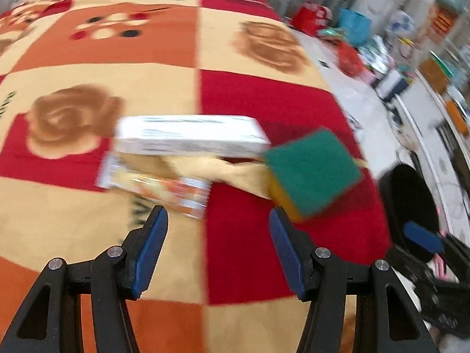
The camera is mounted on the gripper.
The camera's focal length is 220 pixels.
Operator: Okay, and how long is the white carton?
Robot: 5.1 inches.
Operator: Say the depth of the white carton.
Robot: About 7.0 inches.
